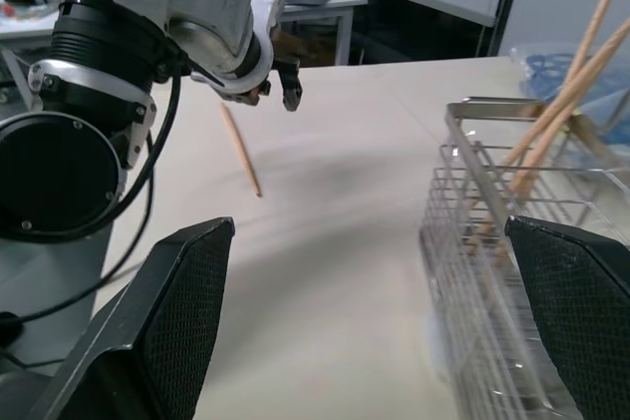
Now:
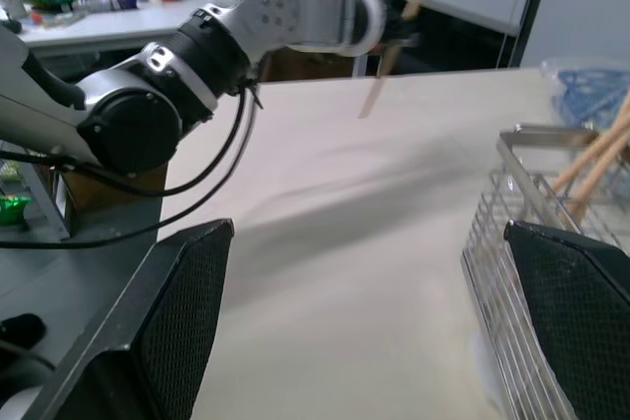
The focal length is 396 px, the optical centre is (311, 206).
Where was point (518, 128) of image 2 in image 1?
[466, 99]
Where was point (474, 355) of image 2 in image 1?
[426, 332]
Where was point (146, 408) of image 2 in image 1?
on the gripper
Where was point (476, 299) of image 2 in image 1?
[431, 277]
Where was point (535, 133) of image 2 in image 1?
[483, 103]
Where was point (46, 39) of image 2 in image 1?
[18, 31]
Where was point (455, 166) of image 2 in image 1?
[422, 150]
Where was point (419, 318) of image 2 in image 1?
[373, 297]
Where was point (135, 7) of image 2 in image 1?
hidden
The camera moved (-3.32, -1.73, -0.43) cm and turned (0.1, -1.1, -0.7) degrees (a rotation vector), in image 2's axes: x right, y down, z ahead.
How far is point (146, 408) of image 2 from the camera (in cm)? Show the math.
Same point in image 1: it moves with the camera, so can't triangulate
Estimated depth ≈ 6.1 cm
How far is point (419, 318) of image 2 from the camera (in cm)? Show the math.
Same point in image 1: (373, 297)
Lens distortion: small
With the camera's turn undone = (373, 297) rotated by (-0.1, 1.1, 0.7) degrees = (380, 299)
Shift in x = 380 − 419 = -39 px
Pixels from centre = 380 − 311 = 69 px
Depth = (focal length × move right − pixels from centre × move ahead) ÷ shift = (396 × (-3.32) − 69 × (-0.43)) ÷ (-39) = (-1314.72 − (-29.67)) ÷ (-39) = -1285.05 ÷ (-39) = 32.9 cm
